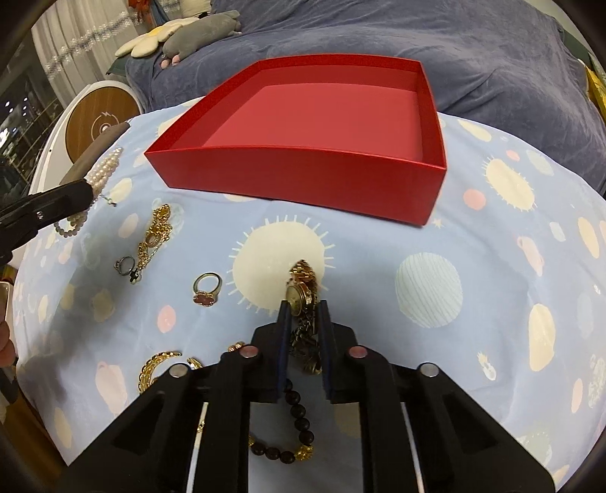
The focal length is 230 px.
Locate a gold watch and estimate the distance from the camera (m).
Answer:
(301,291), 0.125 m

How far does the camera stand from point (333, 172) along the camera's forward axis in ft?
0.42

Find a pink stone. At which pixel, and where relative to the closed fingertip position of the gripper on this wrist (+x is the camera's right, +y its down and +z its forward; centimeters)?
[206, 290], offset (-6.4, -0.8, 1.3)

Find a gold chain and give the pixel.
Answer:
(157, 231)

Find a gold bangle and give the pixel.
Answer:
(153,363)

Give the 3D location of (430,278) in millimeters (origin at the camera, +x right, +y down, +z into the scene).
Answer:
(76, 19, 125)

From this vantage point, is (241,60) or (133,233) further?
(241,60)

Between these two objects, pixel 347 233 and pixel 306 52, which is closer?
pixel 347 233

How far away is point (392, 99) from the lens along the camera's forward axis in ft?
0.75

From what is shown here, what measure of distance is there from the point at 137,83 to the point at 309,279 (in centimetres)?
134.1

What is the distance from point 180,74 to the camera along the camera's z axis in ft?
2.26

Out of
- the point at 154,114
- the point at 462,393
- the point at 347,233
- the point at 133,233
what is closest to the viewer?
the point at 462,393

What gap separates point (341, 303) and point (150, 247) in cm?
16.2

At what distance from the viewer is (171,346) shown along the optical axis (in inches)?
4.88

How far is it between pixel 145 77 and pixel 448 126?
1.30 meters

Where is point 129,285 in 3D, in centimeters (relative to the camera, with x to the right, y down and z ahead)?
(-14.5, 3.3, 15.3)

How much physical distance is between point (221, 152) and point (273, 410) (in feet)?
0.52

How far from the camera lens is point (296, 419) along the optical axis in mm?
96

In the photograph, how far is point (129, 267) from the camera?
0.16 metres

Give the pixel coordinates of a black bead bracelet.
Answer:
(299,425)

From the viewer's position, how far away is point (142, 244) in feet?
0.57

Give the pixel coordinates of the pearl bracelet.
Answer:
(100, 172)

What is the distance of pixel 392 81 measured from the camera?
0.24 metres
